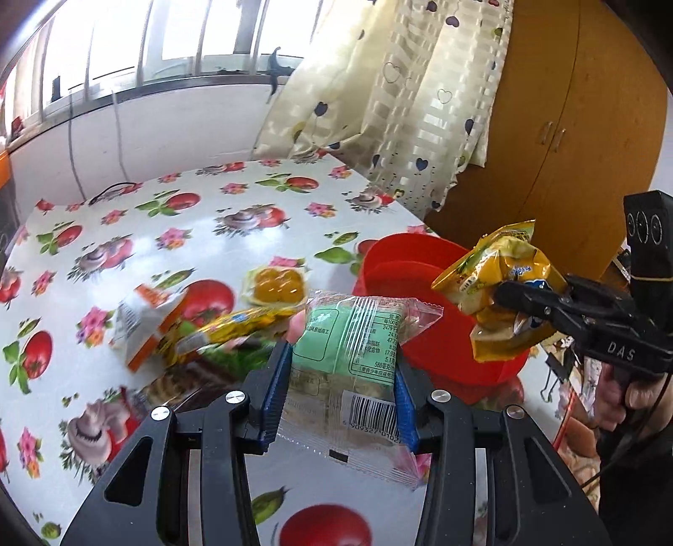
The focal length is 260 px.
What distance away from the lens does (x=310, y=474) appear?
6.12 inches

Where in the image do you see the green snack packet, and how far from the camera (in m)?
(349,336), 0.104 m

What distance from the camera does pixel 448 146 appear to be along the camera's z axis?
75.9 cm

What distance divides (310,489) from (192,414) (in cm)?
13.8

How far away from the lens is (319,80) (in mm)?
469

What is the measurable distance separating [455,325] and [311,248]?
0.693 ft

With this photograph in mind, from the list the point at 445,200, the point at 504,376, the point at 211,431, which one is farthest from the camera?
the point at 445,200

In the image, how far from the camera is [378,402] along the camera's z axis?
9.4cm

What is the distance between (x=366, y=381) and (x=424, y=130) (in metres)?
0.881

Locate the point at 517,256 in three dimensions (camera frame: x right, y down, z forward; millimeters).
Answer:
(126, -17, 145)

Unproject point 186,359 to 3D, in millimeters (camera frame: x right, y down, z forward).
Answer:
(-118, 62, 175)

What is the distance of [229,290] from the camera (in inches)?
10.60

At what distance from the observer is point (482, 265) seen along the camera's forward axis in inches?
5.82

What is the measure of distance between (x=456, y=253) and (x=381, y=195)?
0.725 ft

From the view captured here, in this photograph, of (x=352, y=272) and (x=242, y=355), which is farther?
(x=352, y=272)

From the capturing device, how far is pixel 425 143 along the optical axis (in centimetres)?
75.1

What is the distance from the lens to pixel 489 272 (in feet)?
0.478

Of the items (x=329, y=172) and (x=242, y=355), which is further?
(x=329, y=172)
